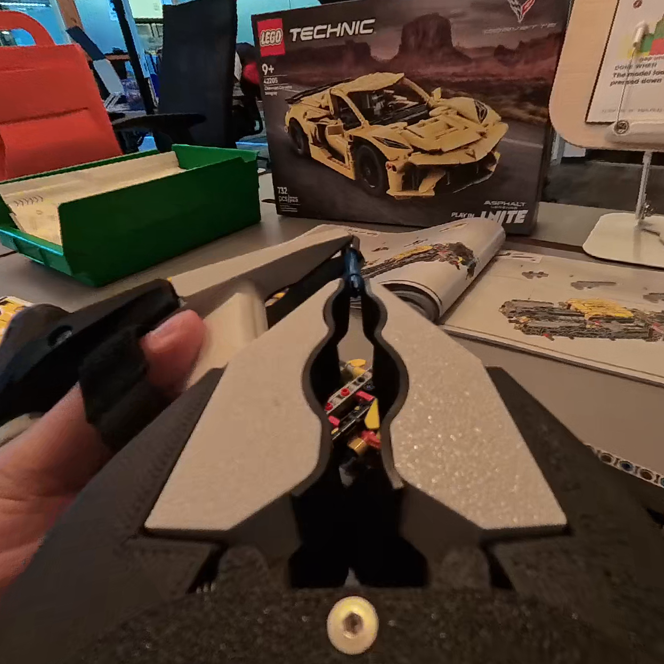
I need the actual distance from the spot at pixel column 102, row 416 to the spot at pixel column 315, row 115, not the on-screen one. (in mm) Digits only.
559
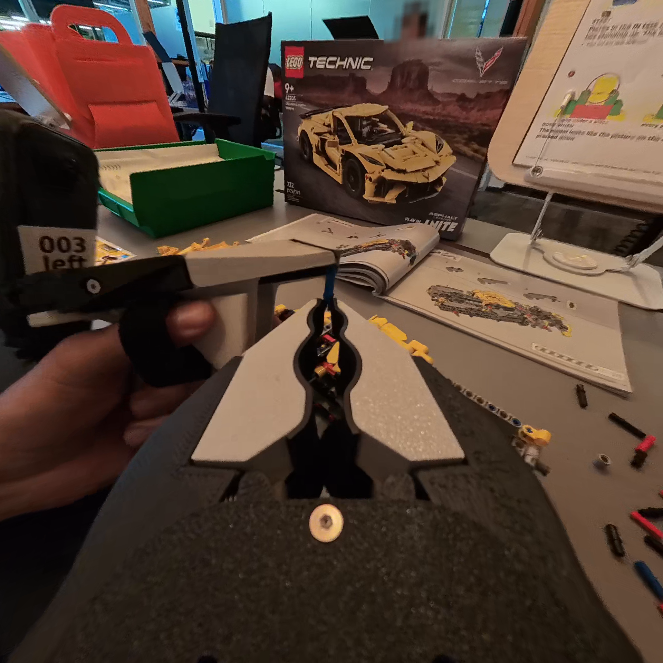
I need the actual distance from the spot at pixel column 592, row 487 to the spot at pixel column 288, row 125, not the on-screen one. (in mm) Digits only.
674
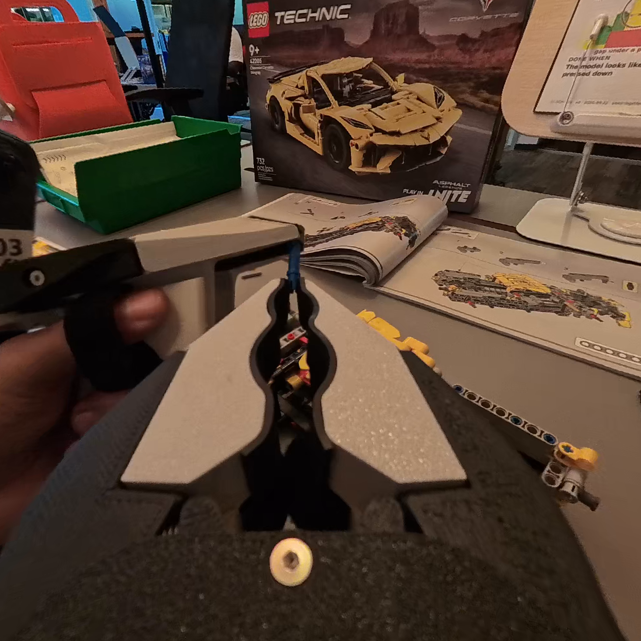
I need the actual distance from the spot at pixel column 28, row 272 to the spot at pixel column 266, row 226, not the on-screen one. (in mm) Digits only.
91
